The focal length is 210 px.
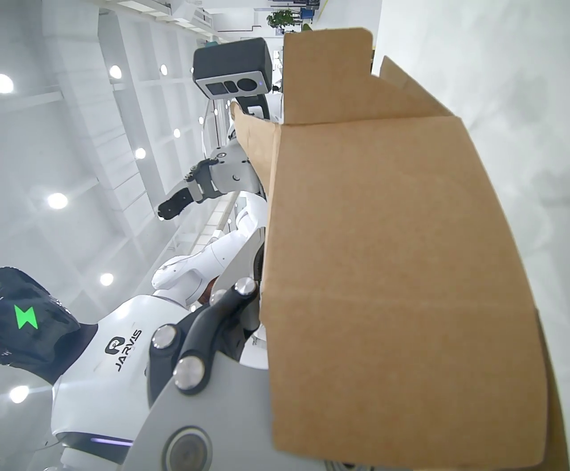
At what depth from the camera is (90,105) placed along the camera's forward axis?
3.317 meters

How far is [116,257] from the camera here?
12.646 ft

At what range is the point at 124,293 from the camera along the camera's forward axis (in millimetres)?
4013

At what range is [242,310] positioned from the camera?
0.256 feet

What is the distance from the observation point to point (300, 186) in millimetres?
73

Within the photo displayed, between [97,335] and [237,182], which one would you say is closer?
[237,182]

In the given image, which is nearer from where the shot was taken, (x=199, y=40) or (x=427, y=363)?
(x=427, y=363)

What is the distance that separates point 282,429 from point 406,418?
0.028 m

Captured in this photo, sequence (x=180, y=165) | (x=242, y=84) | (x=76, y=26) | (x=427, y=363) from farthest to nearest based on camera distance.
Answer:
(x=180, y=165) → (x=76, y=26) → (x=242, y=84) → (x=427, y=363)

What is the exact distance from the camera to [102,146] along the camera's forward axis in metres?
3.588

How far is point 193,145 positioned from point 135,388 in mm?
6554

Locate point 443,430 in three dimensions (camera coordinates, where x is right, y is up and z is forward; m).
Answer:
(0.036, -0.044, 0.041)

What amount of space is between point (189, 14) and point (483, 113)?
6306 mm

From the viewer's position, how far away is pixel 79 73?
308.0cm

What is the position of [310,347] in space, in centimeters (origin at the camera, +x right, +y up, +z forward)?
(0.8, -3.0, 5.2)

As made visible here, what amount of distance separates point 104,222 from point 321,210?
4953mm

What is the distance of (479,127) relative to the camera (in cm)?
21.4

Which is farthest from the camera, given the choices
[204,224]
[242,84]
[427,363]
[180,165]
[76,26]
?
[204,224]

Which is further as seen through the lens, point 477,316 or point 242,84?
point 242,84

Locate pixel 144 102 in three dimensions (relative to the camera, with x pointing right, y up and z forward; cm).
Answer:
(-282.5, 258.9, 422.2)

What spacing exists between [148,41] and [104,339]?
593.5 centimetres

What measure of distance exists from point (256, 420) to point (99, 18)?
575.0 cm

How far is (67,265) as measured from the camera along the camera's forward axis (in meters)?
3.143
